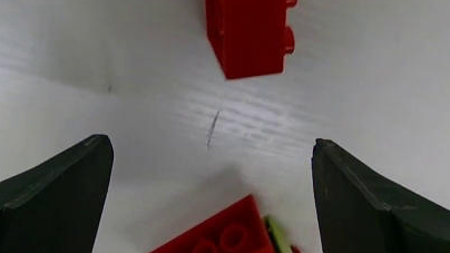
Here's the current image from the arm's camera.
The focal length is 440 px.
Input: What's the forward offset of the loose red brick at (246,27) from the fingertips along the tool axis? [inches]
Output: 0.6 inches
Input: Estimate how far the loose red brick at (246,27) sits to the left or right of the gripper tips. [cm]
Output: right by 1.3 centimetres
